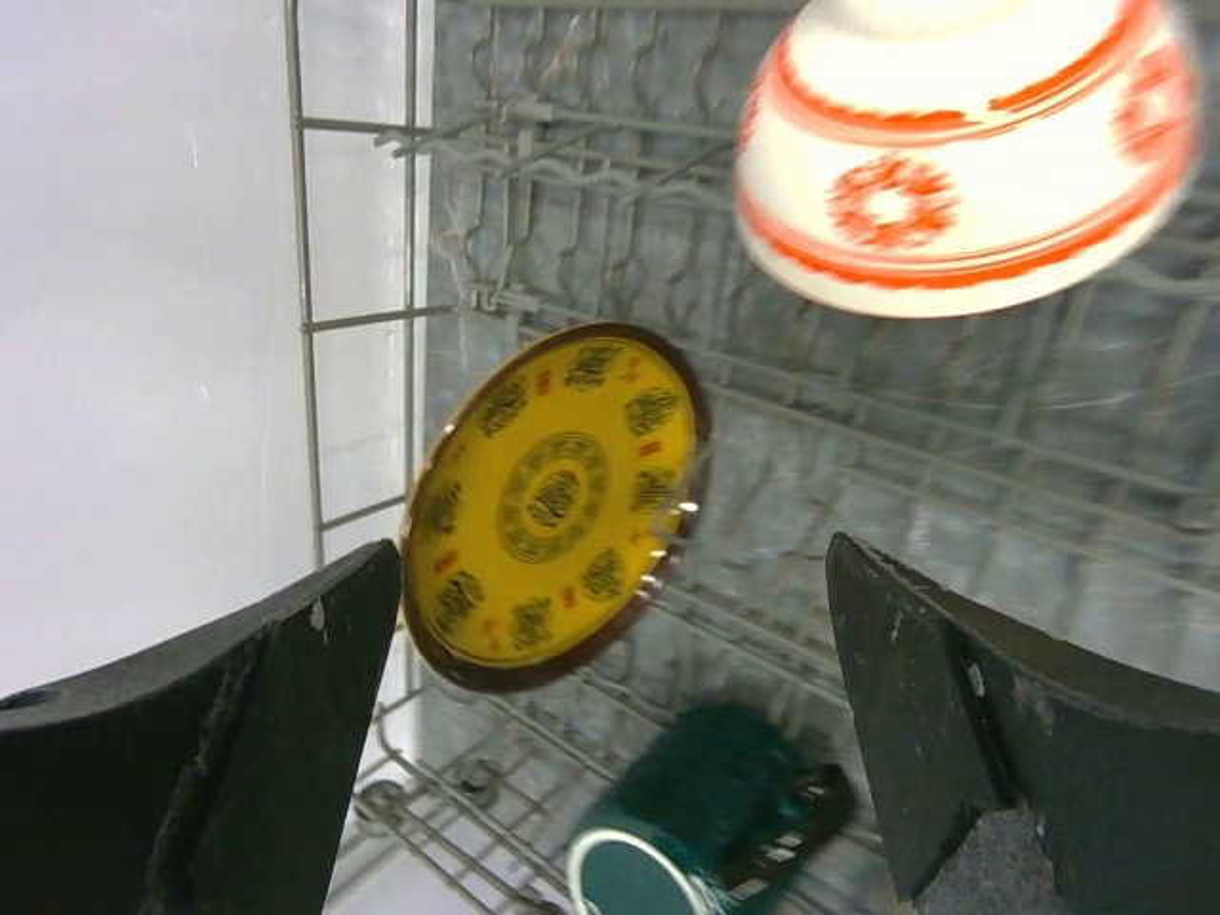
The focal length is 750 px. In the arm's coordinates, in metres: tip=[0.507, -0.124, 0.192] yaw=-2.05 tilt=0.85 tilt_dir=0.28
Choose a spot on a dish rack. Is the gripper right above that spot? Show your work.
Dish rack: pixel (1026, 452)
Spot straight below the gripper: (895, 401)
Error right in the image ≈ 0.045 m
Error up in the image ≈ -0.013 m
Image right, in the arm's axes = (cos(yaw), sin(yaw)) = (cos(-2.05), sin(-2.05)) = (-0.461, -0.887)
Image up, in the arm's axes = (-sin(yaw), cos(yaw)) = (0.887, -0.461)
Move = error right · image right + error up · image up = 0.045 · (-0.461, -0.887) + (-0.013) · (0.887, -0.461) = (-0.032, -0.034) m
Goal = tip + move = (0.507, -0.124) + (-0.032, -0.034) = (0.475, -0.158) m
Length of the move = √((-0.032)² + (-0.034)²) = 0.047 m
Lined up (within 0.02 m)? 0.047 ≥ 0.02, so no
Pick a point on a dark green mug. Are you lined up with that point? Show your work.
Dark green mug: pixel (710, 828)
Spot straight below the gripper: (895, 401)
Error right in the image ≈ -0.030 m
Error up in the image ≈ -0.160 m
Image right, in the arm's axes = (cos(yaw), sin(yaw)) = (cos(-2.05), sin(-2.05)) = (-0.461, -0.887)
Image up, in the arm's axes = (-sin(yaw), cos(yaw)) = (0.887, -0.461)
Move = error right · image right + error up · image up = -0.030 · (-0.461, -0.887) + (-0.160) · (0.887, -0.461) = (-0.128, 0.100) m
Goal = tip + move = (0.507, -0.124) + (-0.128, 0.100) = (0.379, -0.024) m
Length of the move = √((-0.128)² + 0.100²) = 0.162 m
Lined up (within 0.02 m)? 0.162 ≥ 0.02, so no
